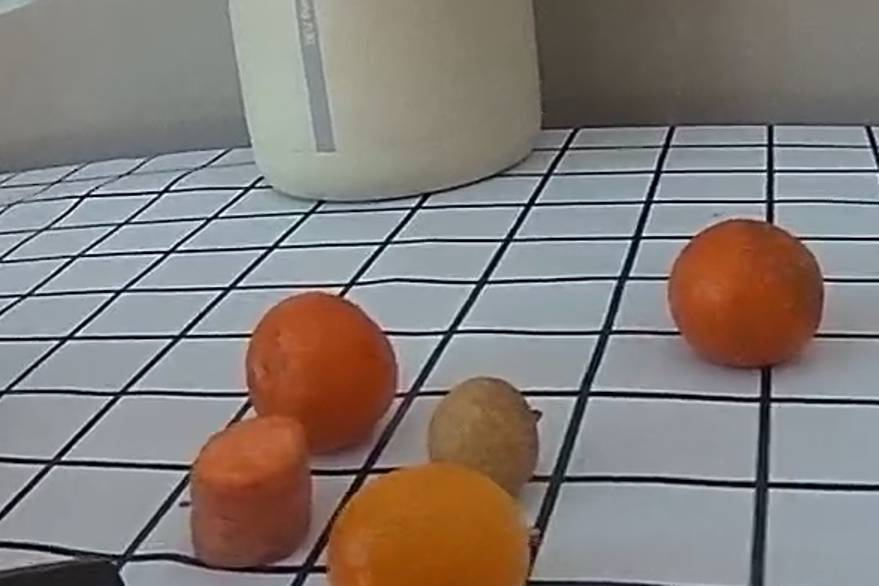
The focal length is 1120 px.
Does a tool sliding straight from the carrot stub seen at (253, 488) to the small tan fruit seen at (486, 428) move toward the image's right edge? Yes.
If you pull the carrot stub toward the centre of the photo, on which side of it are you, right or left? Right.
